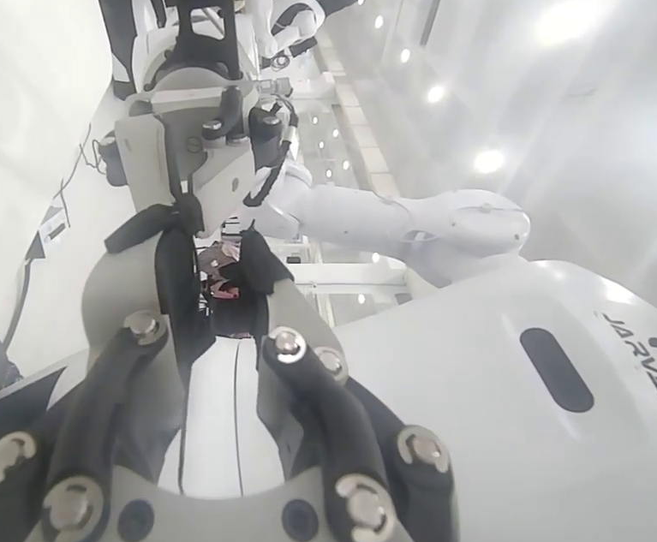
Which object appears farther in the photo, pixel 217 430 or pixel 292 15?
pixel 292 15

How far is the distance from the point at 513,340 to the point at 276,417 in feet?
1.12

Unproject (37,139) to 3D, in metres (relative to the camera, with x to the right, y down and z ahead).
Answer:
(-0.314, -0.142, 0.341)

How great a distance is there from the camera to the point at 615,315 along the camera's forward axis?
1.262ft

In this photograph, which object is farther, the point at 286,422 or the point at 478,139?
the point at 478,139

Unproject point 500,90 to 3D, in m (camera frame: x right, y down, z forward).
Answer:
(1.869, -2.111, 4.984)

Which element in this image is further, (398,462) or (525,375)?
(525,375)

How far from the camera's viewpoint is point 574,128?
15.004 feet

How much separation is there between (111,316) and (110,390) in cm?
2.9

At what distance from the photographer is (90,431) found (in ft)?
0.21

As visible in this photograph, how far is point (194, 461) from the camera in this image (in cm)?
31.6

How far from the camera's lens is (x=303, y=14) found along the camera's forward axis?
6.706ft

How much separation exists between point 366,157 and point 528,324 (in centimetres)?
586.3

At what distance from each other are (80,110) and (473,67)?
18.546ft

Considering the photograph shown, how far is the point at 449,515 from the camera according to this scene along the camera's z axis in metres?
0.07

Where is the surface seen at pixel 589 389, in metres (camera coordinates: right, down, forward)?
(0.182, 0.086, 0.351)

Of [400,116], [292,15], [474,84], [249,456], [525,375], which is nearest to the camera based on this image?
[249,456]

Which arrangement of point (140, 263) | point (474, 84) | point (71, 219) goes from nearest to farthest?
1. point (140, 263)
2. point (71, 219)
3. point (474, 84)

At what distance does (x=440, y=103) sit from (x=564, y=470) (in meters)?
5.94

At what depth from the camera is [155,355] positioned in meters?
0.08

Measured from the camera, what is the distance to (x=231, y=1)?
0.653 ft

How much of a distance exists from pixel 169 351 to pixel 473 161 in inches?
228.02

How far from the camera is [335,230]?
0.55 meters
